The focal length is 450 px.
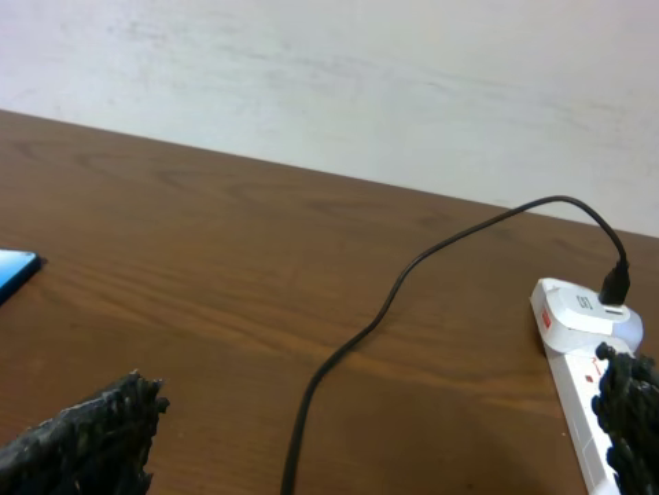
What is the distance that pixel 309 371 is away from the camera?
318 mm

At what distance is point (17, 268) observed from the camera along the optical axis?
372 millimetres

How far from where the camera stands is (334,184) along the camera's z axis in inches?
23.42

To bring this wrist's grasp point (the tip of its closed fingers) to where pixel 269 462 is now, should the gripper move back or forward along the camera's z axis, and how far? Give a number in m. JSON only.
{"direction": "forward", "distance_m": 0.164}

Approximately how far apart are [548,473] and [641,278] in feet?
1.03

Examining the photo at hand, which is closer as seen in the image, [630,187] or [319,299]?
[319,299]

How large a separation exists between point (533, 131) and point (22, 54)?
69.9cm

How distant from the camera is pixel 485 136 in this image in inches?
21.95

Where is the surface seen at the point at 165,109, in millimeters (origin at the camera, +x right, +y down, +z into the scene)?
(-227, -193, 638)

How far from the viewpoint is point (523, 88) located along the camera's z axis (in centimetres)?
52.0

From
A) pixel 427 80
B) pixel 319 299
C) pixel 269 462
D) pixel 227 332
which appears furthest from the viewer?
pixel 427 80

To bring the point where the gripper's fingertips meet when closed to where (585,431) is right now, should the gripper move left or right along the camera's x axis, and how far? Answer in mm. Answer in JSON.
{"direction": "right", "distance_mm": 156}

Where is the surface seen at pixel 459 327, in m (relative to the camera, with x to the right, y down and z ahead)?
(0.110, 0.068, 0.371)

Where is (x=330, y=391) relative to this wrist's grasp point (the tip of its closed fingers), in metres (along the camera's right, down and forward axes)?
(-0.006, 0.063, 0.210)

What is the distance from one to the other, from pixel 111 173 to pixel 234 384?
0.37 metres

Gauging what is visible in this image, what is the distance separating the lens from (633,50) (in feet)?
1.55

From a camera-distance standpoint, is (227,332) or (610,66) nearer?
(227,332)

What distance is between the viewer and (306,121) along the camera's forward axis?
60.1cm

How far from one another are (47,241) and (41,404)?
0.20m

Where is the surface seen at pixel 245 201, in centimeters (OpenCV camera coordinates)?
(-9.8, -5.4, 53.1)

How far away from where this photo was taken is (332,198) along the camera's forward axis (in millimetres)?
561

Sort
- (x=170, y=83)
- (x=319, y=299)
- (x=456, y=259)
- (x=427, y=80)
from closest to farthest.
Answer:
(x=319, y=299), (x=456, y=259), (x=427, y=80), (x=170, y=83)

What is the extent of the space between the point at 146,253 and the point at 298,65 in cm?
30.5

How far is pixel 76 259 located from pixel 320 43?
1.193 feet

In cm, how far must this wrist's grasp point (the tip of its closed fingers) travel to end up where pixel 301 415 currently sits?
20.7

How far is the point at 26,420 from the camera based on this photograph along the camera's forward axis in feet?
0.89
